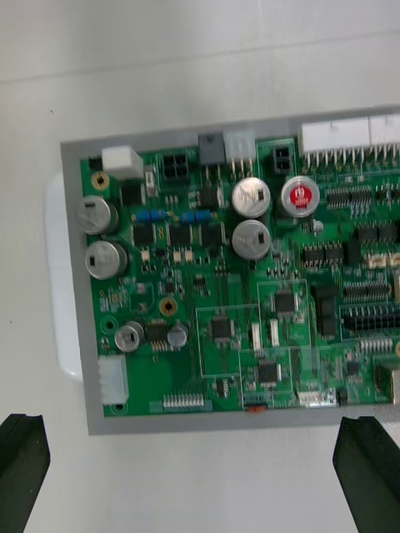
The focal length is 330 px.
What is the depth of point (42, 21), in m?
0.32
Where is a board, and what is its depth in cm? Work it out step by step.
Position in the image: (324, 308)
Endpoints: (239, 159), (257, 411)
Apparent span = √((257 − 239)² + (411 − 159)²) = 253 px
Real span ≈ 13.0 cm
Depth = focal length × real span ÷ apparent span = 330 × 13.0 ÷ 253 = 17.0 cm
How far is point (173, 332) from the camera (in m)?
0.16
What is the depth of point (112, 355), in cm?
17.4
